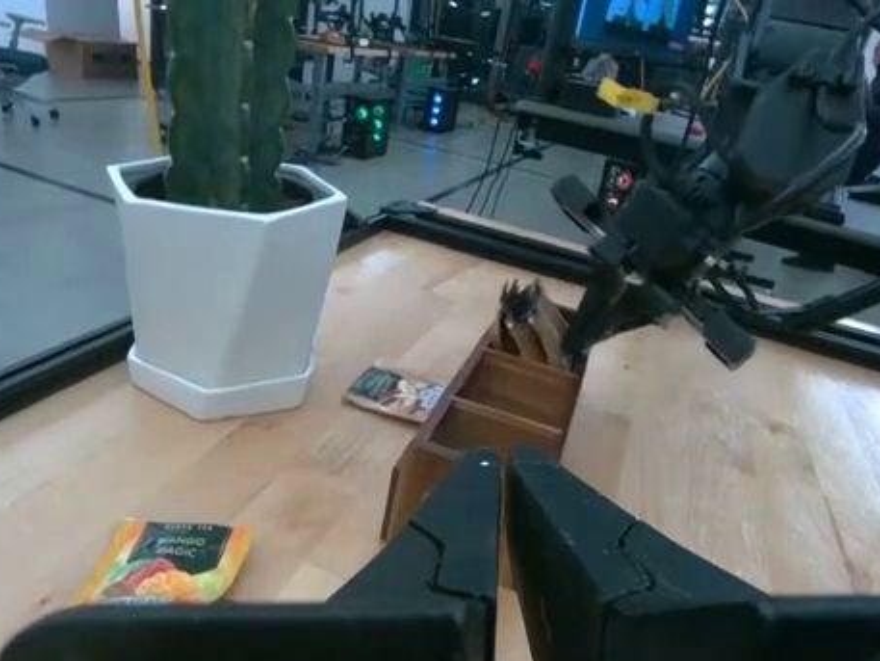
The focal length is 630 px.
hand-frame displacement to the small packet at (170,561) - 0.14 m to the left, 0.13 m down and 0.14 m forward.
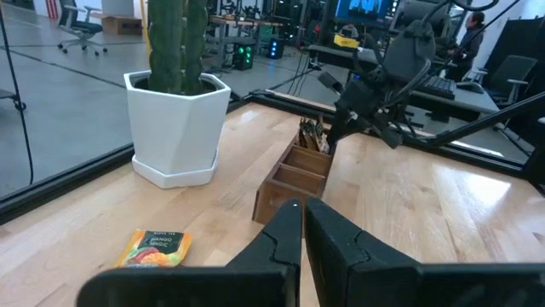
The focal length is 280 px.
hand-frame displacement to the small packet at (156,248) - 0.14 m to the left, 0.13 m down and 0.14 m forward.
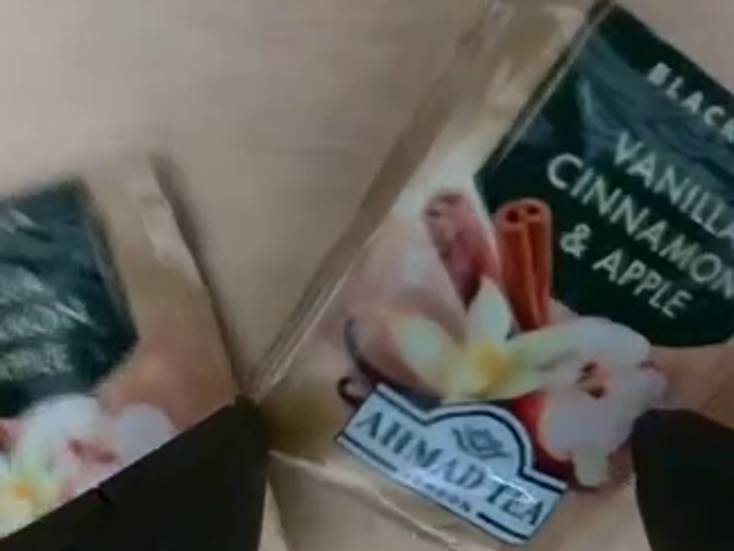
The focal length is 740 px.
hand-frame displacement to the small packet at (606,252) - 0.02 m to the right, 0.03 m up and 0.01 m back.
